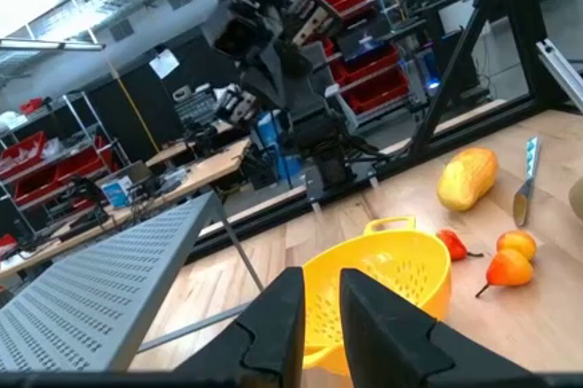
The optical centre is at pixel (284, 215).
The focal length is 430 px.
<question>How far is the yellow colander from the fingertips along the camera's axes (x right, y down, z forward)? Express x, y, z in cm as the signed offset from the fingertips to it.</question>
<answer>(9.5, 1.7, 27.8)</answer>
